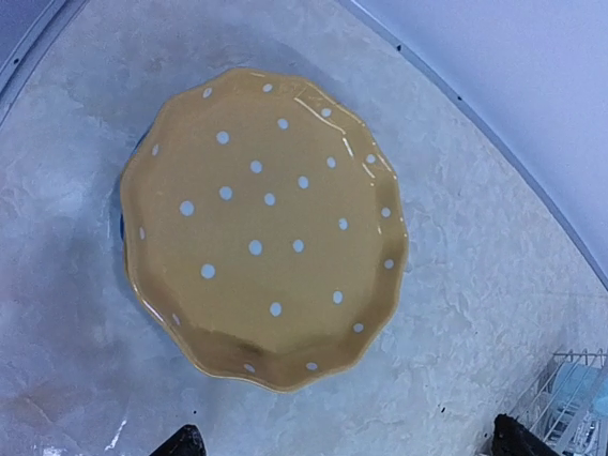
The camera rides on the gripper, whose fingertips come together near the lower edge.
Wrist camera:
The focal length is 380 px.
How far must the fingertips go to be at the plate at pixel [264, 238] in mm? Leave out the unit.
148

